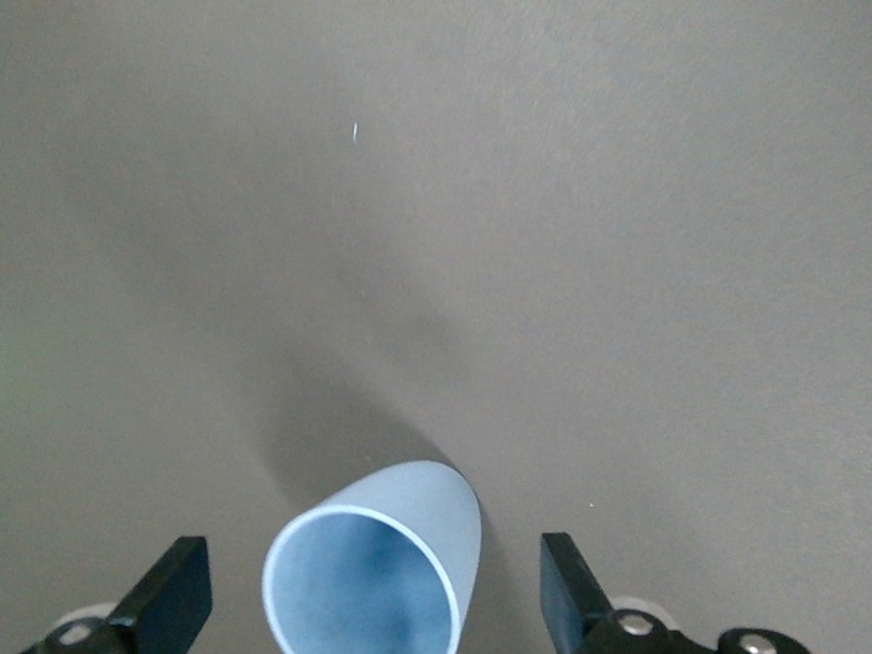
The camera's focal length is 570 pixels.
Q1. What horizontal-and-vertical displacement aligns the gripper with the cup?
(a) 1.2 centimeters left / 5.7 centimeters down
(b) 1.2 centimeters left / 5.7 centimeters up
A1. a

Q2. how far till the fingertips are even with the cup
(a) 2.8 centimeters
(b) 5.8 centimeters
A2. b

